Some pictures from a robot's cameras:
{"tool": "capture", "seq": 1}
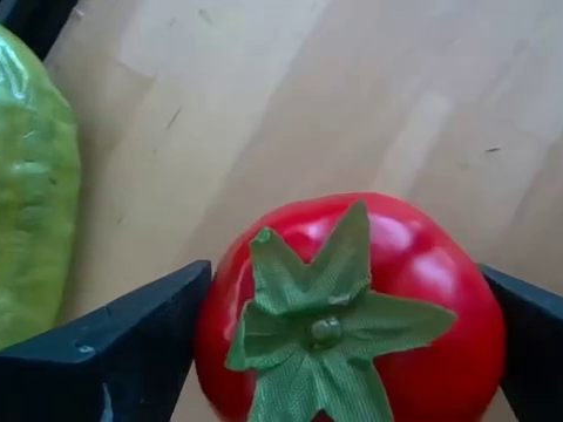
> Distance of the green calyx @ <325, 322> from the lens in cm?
Approximately 6.9cm.
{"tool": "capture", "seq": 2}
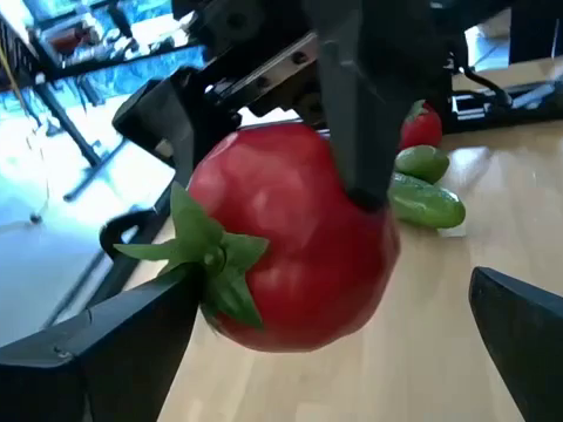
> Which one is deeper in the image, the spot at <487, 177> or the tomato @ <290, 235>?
The spot at <487, 177>.
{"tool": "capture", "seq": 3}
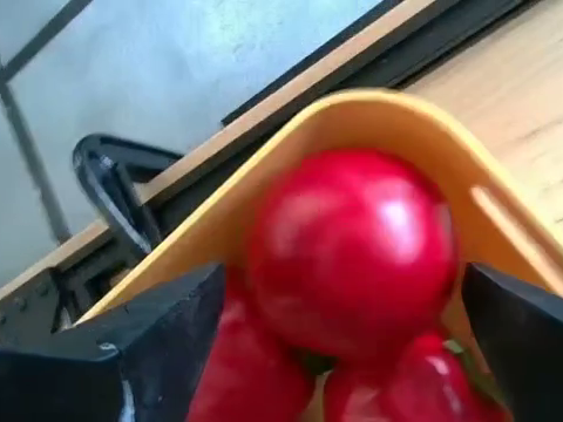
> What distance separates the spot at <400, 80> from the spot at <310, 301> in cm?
Approximately 12.1cm.
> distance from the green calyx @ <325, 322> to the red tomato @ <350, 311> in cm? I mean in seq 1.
Approximately 0.5cm.
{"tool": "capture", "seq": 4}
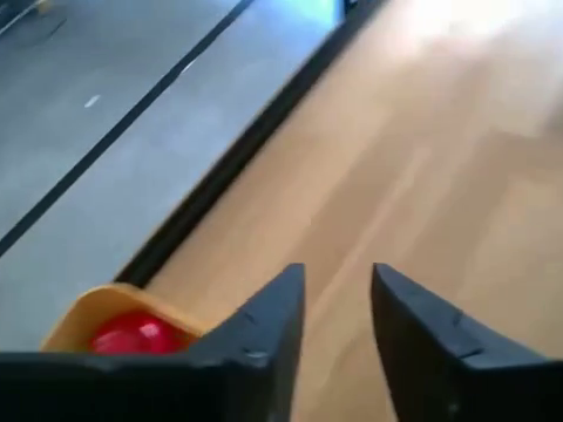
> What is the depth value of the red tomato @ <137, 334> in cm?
Approximately 28.9cm.
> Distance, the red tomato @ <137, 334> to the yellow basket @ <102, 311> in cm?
Approximately 3.5cm.
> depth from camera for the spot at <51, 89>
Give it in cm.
Approximately 204.0cm.
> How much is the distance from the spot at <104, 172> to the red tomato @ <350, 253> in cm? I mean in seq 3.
Approximately 15.2cm.
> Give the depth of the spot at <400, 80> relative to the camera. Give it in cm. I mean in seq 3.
Approximately 17.6cm.
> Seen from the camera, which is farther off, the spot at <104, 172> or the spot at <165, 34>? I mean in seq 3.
The spot at <165, 34>.
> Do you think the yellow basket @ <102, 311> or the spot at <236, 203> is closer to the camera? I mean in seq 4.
The yellow basket @ <102, 311>.
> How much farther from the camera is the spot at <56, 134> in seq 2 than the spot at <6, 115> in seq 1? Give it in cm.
358.1cm.
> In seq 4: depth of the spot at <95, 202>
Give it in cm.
Approximately 158.1cm.
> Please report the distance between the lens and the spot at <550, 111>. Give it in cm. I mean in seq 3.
Approximately 15.9cm.
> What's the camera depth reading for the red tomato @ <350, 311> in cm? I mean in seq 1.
Approximately 7.0cm.
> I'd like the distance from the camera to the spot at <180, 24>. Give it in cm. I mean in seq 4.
Approximately 208.6cm.
